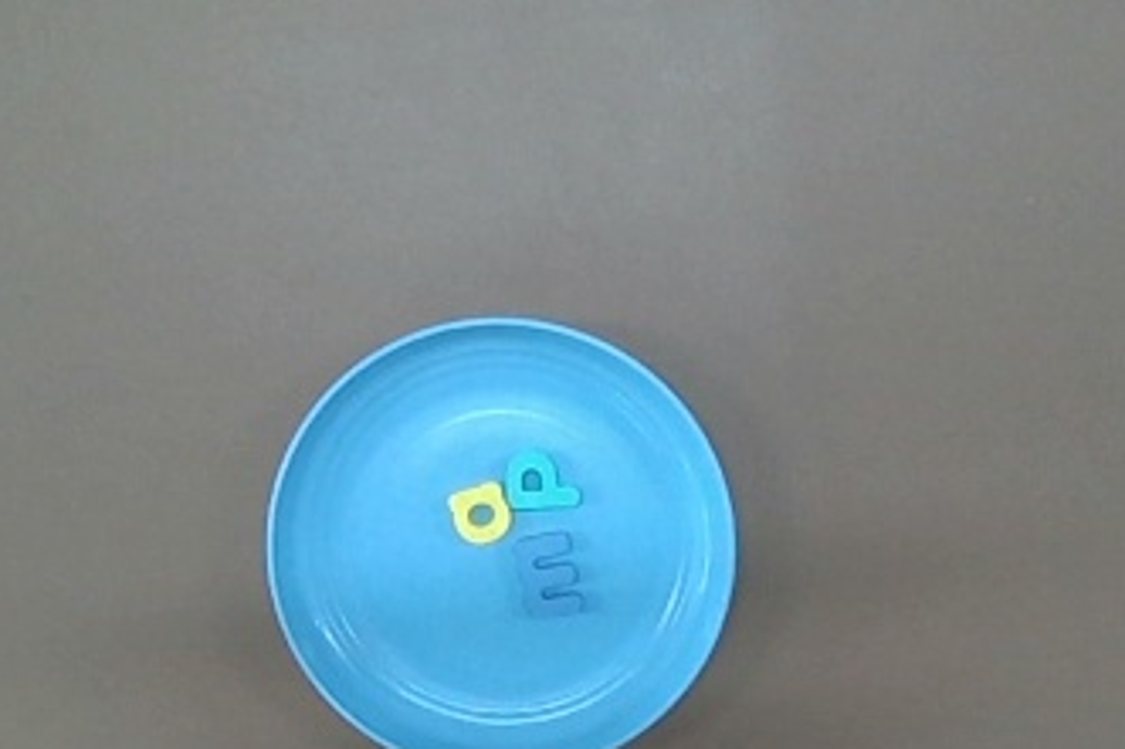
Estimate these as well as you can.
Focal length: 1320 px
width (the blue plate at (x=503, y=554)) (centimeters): 19.4
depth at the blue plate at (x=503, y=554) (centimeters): 57.0
